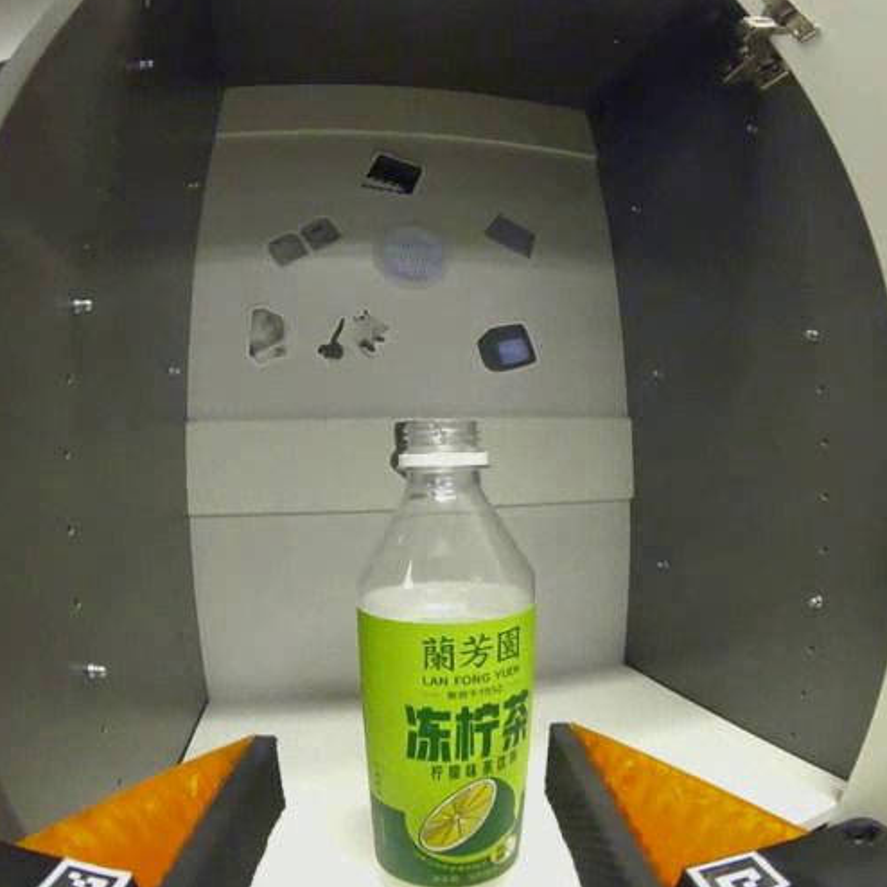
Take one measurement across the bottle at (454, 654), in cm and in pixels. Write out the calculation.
Real size: about 5.7 cm
Opposite edges: (360, 654), (534, 654)
Size in pixels = 534 - 360 = 174 px
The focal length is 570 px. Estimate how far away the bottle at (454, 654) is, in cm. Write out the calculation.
Depth = focal length * real size / size in pixels = 570 * 5.7 / 174 = 18.7 cm
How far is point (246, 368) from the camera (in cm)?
40.0
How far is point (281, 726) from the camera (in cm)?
35.0
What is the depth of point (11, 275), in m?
0.140
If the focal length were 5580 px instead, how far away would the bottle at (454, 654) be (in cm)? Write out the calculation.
Depth = focal length * real size / size in pixels = 5580 * 5.7 / 174 = 182.8 cm
